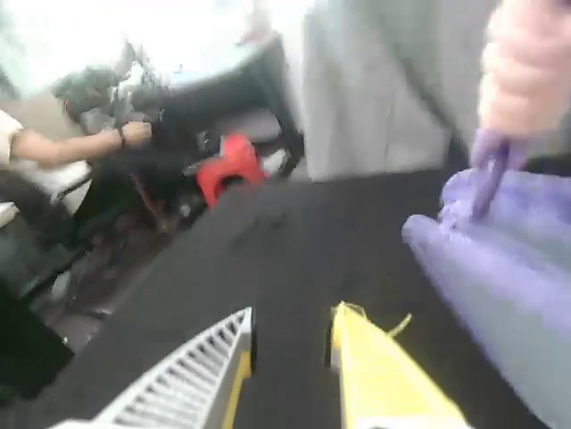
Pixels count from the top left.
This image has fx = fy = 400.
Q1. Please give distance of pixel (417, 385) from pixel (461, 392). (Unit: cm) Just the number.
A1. 23.6

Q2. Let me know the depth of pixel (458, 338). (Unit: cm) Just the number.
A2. 31.2

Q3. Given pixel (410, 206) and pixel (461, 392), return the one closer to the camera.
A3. pixel (461, 392)

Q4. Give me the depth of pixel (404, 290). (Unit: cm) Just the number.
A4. 36.6

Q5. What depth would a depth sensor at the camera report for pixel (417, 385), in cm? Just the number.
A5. 8.4

